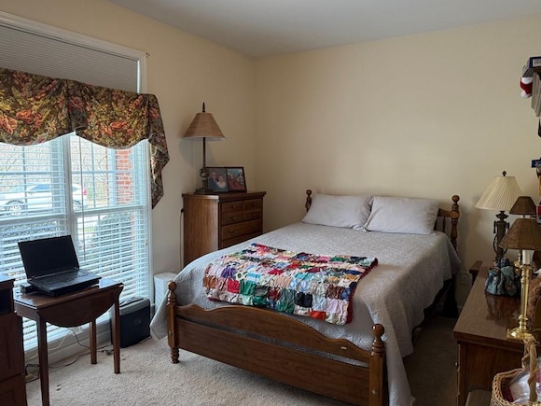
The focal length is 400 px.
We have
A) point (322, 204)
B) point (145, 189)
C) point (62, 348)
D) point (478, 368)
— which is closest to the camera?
point (478, 368)

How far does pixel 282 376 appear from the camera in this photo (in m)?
2.24

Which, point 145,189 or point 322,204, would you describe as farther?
point 322,204

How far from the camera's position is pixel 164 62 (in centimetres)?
346

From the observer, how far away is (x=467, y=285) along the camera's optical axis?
362 centimetres

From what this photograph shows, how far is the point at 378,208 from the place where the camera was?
3.71 metres

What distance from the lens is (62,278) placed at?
2.38 m

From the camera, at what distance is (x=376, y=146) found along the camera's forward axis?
399 centimetres

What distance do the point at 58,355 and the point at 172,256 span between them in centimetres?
120

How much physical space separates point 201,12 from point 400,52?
1.88 metres

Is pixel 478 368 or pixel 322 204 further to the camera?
pixel 322 204

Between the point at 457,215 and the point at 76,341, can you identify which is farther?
the point at 457,215

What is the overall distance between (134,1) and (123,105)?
76 cm

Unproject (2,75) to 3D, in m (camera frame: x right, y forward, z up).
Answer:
(-1.55, 2.32, 0.74)

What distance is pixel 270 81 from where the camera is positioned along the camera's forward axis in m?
4.52

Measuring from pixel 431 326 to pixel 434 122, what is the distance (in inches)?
71.2

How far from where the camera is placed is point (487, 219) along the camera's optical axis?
11.5 ft

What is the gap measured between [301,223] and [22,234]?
2429 mm

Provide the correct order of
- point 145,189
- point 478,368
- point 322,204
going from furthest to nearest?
point 322,204, point 145,189, point 478,368

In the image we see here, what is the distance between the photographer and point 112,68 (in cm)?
303

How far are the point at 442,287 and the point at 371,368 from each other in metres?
1.40

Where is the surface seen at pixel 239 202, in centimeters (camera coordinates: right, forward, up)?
(-29, 375, 1)

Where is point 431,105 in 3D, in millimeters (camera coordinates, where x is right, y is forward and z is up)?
(1479, 3704, 891)
